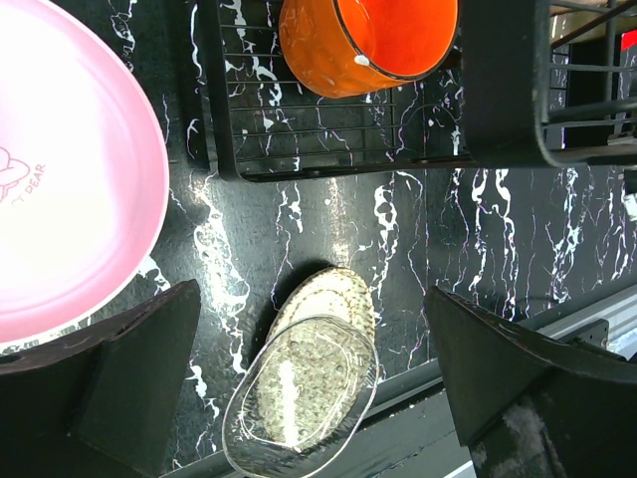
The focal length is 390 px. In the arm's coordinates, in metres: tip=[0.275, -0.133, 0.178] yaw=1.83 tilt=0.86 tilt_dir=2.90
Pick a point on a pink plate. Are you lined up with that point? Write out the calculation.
Pink plate: at (85, 159)
Going straight down, the gripper lands at: (209, 239)
Gap right in the image ≈ -0.080 m
Gap up in the image ≈ 0.055 m
Image right, in the arm's axes = (cos(yaw), sin(yaw)) = (cos(1.83), sin(1.83)) = (-0.256, 0.967)
Image up, in the arm's axes = (-sin(yaw), cos(yaw)) = (-0.967, -0.256)
Move = gap right · image right + gap up · image up = -0.080 · (-0.256, 0.967) + 0.055 · (-0.967, -0.256) = (-0.033, -0.091) m
Goal = tip + move = (0.275, -0.133) + (-0.033, -0.091) = (0.242, -0.224) m
Distance to move = √((-0.033)² + (-0.091)²) = 0.097 m
Lined up (within 0.02 m)? 0.097 ≥ 0.02, so no
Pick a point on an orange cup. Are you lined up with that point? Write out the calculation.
Orange cup: at (345, 47)
Going straight down, the gripper lands at: (209, 239)
Gap right in the image ≈ 0.049 m
Gap up in the image ≈ 0.115 m
Image right, in the arm's axes = (cos(yaw), sin(yaw)) = (cos(1.83), sin(1.83)) = (-0.256, 0.967)
Image up, in the arm's axes = (-sin(yaw), cos(yaw)) = (-0.967, -0.256)
Move = gap right · image right + gap up · image up = 0.049 · (-0.256, 0.967) + 0.115 · (-0.967, -0.256) = (-0.124, 0.018) m
Goal = tip + move = (0.275, -0.133) + (-0.124, 0.018) = (0.151, -0.115) m
Distance to move = √((-0.124)² + 0.018²) = 0.125 m
Lined up (within 0.02 m)? 0.125 ≥ 0.02, so no
